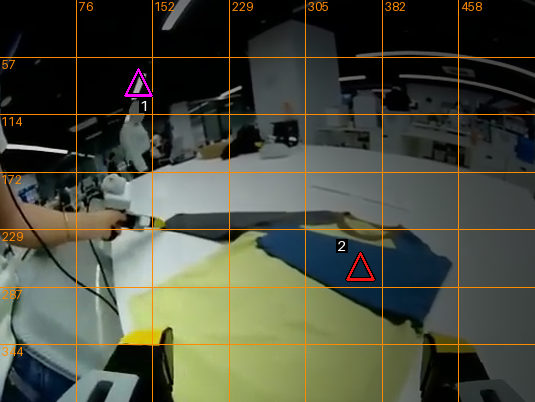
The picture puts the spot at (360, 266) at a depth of twenty-nine centimetres.
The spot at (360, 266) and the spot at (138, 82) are five hundred thirty-six centimetres apart.
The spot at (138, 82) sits three hundred seventy-one centimetres from the camera.
